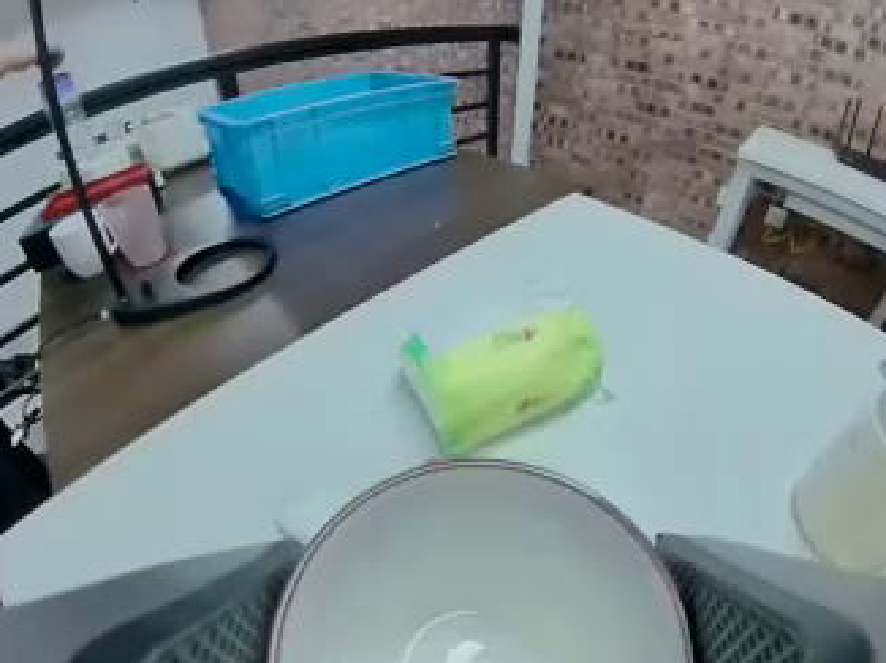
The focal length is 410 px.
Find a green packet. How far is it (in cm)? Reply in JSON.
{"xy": [498, 381], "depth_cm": 26.5}
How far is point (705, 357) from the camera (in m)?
0.36
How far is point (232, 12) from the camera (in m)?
3.69
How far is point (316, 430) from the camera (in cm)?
29.3
